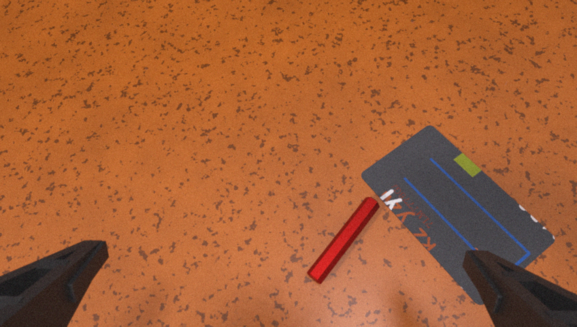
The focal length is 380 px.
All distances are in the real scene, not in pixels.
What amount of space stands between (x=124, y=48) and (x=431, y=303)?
25.2cm

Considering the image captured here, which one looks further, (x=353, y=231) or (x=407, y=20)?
(x=407, y=20)

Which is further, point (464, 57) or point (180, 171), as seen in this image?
point (464, 57)

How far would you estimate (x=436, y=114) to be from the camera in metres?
0.225

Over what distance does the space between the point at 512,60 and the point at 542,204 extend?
96 mm

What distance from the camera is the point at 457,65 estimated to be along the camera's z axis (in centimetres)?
24.0

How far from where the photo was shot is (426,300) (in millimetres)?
179

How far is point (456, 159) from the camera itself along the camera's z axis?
0.210m

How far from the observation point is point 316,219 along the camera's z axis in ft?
0.660

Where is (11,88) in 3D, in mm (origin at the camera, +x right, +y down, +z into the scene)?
(-190, -52, 260)

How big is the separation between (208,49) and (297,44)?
61mm

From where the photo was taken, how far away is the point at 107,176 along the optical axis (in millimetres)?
223

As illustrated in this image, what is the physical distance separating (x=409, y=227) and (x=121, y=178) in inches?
6.45

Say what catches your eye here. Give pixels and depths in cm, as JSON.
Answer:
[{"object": "card", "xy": [454, 206], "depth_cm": 19.8}]

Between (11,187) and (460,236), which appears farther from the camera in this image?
(11,187)

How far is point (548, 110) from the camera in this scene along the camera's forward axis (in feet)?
0.724

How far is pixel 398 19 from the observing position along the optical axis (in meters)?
0.262

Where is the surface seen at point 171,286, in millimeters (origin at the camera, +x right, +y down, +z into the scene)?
(-59, 62, 191)
